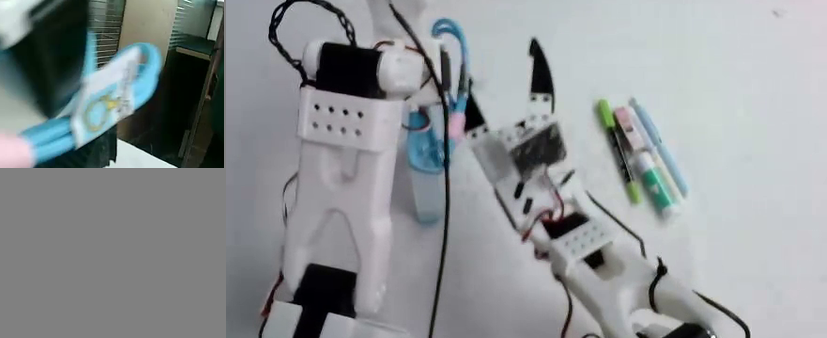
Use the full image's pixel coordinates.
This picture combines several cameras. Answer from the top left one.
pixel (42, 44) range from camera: 9.3 cm
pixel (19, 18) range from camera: 8.0 cm
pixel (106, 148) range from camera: 12.4 cm
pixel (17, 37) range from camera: 8.2 cm
